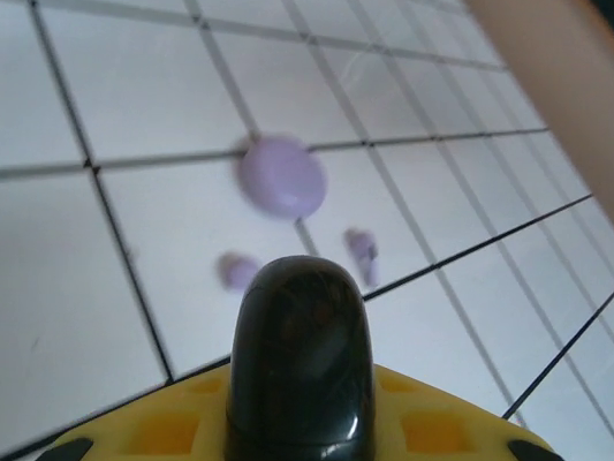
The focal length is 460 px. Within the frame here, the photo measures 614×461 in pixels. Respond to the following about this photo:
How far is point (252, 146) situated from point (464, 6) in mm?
557

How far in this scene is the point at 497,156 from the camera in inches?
18.35

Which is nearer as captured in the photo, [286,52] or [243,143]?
[243,143]

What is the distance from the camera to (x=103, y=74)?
0.224m

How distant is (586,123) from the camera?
63.7 cm

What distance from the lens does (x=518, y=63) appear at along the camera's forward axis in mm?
684

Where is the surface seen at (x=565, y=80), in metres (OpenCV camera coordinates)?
(0.365, -0.213, 0.647)

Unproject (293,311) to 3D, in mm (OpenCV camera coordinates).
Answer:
(-2, 11, 64)

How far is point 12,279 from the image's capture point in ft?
0.522

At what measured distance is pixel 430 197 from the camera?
352mm

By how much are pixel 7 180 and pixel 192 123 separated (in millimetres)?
98

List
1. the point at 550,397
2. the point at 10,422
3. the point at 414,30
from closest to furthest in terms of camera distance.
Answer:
the point at 10,422, the point at 550,397, the point at 414,30

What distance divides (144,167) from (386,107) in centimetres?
23.0

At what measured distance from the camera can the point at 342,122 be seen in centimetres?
32.9

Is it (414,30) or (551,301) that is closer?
(551,301)

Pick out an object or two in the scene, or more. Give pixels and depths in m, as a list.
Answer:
- glossy black case (296,370): 0.061 m

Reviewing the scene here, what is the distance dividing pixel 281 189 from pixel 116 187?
7.9 centimetres

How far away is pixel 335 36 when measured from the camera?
385mm
